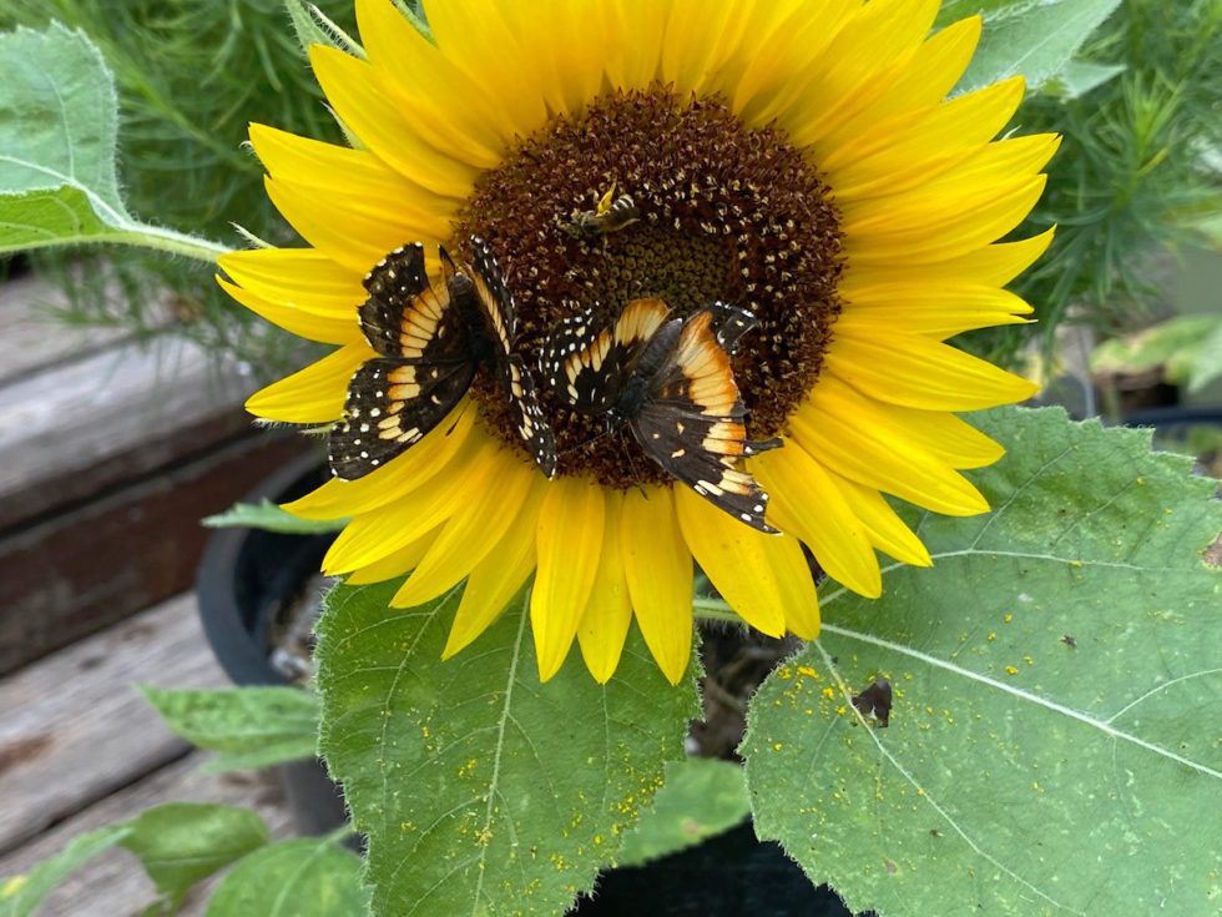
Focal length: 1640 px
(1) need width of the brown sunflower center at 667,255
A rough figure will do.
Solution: Roughly 69 millimetres
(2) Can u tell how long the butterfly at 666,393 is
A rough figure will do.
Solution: Roughly 46 millimetres
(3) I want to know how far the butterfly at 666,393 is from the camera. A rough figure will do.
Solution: Roughly 263 millimetres
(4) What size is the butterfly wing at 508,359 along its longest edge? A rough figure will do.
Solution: Roughly 40 millimetres
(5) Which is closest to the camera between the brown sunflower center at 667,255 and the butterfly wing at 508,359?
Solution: The butterfly wing
